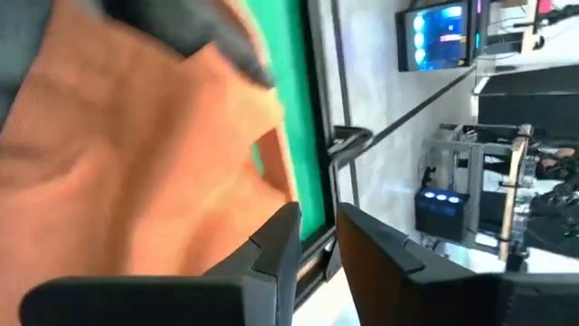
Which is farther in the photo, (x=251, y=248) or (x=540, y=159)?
(x=540, y=159)

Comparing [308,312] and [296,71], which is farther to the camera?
[308,312]

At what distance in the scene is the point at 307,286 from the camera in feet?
1.495

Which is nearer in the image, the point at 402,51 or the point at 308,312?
the point at 308,312

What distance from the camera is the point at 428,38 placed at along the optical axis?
2.521 m

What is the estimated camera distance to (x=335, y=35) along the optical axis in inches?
71.25

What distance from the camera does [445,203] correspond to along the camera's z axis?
3159mm

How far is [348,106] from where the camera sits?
2054mm

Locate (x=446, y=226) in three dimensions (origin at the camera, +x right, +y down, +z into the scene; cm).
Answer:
(168.5, 67.9, 324.4)

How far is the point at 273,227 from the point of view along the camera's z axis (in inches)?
3.23

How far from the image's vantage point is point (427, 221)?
11.012ft

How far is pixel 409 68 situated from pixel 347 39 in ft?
3.188

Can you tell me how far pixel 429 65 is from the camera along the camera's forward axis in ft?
8.537

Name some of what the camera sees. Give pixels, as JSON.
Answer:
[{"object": "rust-orange towel", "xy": [136, 181]}]

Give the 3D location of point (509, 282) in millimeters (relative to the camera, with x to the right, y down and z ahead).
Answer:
(26, 14, 35)

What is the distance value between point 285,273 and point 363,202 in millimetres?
2463

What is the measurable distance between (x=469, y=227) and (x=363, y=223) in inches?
142.71
